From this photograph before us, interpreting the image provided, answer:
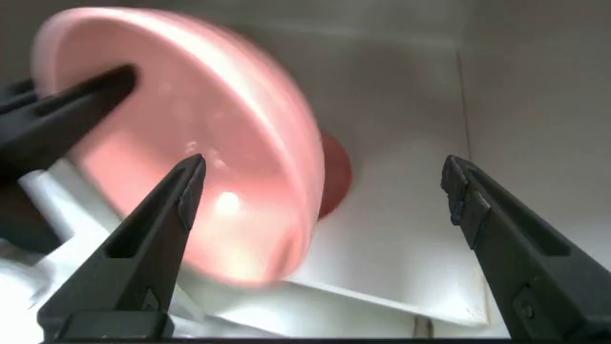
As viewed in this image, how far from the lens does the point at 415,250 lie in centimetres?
31.8

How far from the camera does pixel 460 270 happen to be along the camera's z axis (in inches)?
11.98

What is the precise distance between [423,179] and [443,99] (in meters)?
0.145

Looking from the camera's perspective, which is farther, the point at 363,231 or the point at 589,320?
the point at 363,231

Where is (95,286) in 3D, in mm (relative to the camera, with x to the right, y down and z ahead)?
(-43, 23, 64)

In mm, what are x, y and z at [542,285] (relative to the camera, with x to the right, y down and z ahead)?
(54, 25, 72)

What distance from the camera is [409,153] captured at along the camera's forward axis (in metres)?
0.387

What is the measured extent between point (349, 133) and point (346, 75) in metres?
0.118

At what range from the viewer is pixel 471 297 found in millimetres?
290

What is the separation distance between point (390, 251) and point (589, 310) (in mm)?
262

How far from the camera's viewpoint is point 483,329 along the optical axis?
27.9 centimetres

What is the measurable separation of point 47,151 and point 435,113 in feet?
1.364

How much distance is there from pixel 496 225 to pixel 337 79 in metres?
0.416

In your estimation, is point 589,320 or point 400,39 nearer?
point 589,320

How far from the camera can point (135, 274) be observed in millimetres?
68

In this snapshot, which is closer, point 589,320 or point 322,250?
point 589,320

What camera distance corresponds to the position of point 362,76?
1.563 ft

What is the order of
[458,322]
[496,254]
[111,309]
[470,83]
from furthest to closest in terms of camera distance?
1. [470,83]
2. [458,322]
3. [496,254]
4. [111,309]

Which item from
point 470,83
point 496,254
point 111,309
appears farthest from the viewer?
point 470,83

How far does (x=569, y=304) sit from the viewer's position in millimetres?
64

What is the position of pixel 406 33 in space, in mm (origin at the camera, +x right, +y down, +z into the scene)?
(172, -239, 530)

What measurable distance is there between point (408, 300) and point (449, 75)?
340mm

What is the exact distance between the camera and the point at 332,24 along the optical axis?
1.806 feet
